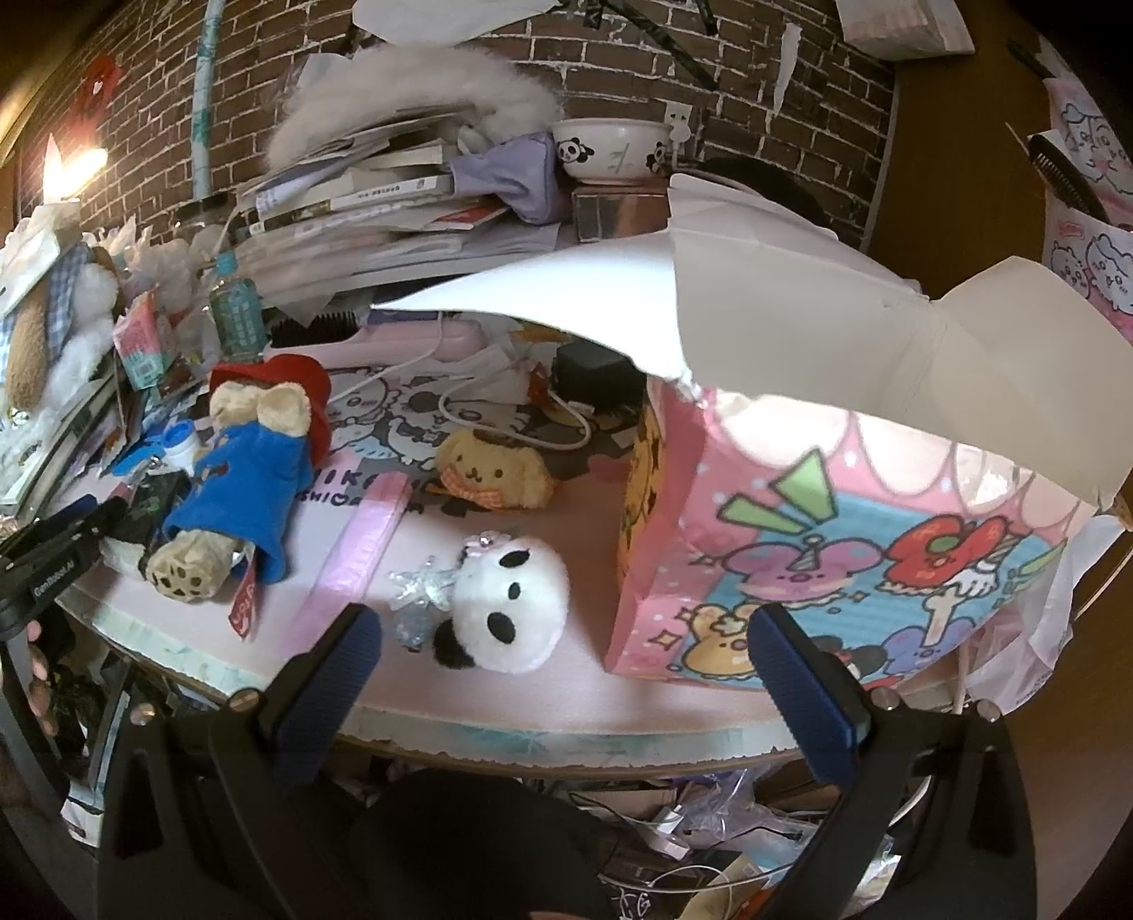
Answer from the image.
Would moving the teddy bear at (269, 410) a bit to the left, as the camera sees it, bring it sideways closer to the yellow plush at (497, 477)? Answer: No
In a horizontally flipped print of this photo, which half, right or left, should you tell a friend to check for the teddy bear? Answer: Right
Sweeping a ruler's edge top-to-bottom across the picture, which object does it meet first, the panda plush at (505, 624) or the teddy bear? Answer: The teddy bear
